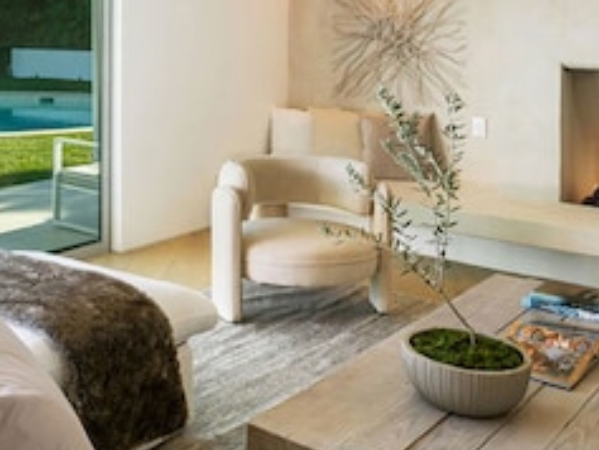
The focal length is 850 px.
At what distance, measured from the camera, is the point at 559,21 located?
5204 millimetres

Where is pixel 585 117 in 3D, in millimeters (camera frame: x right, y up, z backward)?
(1675, 673, -5523)

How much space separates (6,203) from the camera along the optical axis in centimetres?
475

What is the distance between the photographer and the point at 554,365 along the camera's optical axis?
289 centimetres

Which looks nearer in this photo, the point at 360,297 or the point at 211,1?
the point at 360,297

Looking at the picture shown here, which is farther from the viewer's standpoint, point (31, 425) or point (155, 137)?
point (155, 137)

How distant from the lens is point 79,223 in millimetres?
5175

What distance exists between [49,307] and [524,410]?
4.52 ft

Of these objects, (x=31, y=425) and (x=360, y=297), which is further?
(x=360, y=297)

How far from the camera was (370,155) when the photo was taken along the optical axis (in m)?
5.80

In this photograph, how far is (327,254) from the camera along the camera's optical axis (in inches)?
159

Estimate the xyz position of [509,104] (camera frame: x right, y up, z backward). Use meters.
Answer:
(1.23, 0.75, -5.46)

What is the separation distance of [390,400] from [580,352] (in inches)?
29.7

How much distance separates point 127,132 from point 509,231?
227 cm

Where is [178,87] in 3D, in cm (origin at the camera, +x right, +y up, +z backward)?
(-80, 91, -552)

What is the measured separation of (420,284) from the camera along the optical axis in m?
4.98

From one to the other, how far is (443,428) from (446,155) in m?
3.67

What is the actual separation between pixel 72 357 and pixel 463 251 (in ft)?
11.3

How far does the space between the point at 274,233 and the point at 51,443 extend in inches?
115

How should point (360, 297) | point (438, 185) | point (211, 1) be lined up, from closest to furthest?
1. point (438, 185)
2. point (360, 297)
3. point (211, 1)

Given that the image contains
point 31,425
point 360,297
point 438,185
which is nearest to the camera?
point 31,425

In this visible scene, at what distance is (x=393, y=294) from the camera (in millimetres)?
4729

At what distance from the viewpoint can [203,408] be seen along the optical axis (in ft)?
10.5
